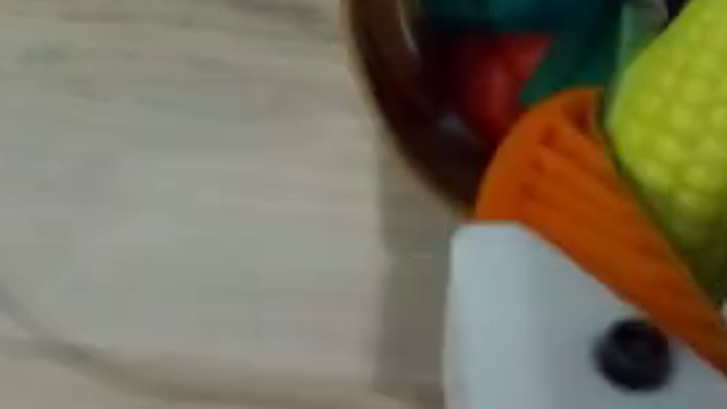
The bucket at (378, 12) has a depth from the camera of 11.8 in.
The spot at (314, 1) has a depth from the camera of 14.1 in.
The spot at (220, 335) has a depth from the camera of 14.4 in.
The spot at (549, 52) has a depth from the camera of 10.6 in.
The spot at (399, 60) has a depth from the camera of 11.8 in.
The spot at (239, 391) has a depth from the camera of 14.4 in.
